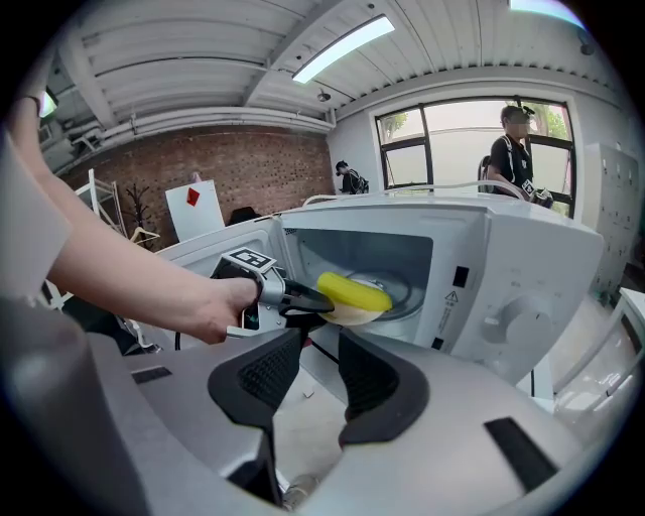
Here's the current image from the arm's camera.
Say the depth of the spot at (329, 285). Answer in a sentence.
The depth of the spot at (329, 285) is 0.289 metres.
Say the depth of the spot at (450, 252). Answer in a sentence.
The depth of the spot at (450, 252) is 0.119 metres.
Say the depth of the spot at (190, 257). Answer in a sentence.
The depth of the spot at (190, 257) is 0.228 metres.
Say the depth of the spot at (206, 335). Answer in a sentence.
The depth of the spot at (206, 335) is 0.122 metres.
